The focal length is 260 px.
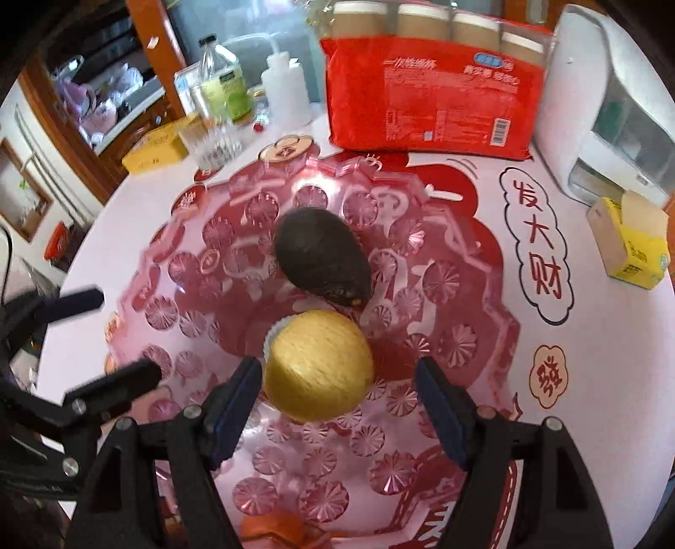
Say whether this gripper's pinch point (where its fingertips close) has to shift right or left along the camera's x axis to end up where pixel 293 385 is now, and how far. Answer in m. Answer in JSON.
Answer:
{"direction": "left", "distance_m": 0.022}

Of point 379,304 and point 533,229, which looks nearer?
point 379,304

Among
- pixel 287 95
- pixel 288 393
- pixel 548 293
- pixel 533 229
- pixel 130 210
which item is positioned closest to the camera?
pixel 288 393

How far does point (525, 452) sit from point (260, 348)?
0.189 m

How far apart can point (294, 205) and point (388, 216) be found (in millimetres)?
80

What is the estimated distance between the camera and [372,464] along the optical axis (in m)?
0.153

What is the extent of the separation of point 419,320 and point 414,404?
6.2cm

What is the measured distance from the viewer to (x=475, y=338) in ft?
0.434

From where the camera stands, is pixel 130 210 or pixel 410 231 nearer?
pixel 410 231

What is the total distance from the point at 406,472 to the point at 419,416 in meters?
0.045

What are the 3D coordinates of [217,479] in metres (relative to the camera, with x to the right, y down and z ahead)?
(-0.100, 0.155, 0.153)

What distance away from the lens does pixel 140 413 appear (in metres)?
0.179

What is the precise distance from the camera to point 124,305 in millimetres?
152

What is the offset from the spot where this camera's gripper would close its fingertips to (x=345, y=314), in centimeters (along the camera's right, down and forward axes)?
(0.4, -1.8, 7.4)

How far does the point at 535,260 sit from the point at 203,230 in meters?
0.319

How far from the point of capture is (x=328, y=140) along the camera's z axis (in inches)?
12.44

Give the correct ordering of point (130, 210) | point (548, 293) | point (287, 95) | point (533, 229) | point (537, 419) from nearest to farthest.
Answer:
1. point (537, 419)
2. point (548, 293)
3. point (533, 229)
4. point (287, 95)
5. point (130, 210)

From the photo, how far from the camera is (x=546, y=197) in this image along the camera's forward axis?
240mm

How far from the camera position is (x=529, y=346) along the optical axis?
17.3 centimetres

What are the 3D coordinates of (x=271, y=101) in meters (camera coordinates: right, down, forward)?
(-0.102, -0.288, 0.306)

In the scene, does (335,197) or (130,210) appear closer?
(335,197)

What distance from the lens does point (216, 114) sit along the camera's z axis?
0.328 m

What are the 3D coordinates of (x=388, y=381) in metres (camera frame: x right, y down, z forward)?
(0.037, 0.066, 0.178)

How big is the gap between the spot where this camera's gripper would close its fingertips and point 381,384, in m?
0.065

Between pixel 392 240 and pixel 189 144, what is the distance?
1.062ft

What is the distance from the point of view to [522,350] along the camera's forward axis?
6.80 inches

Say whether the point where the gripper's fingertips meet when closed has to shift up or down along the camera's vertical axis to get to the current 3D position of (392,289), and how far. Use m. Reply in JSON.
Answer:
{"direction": "up", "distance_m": 0.037}
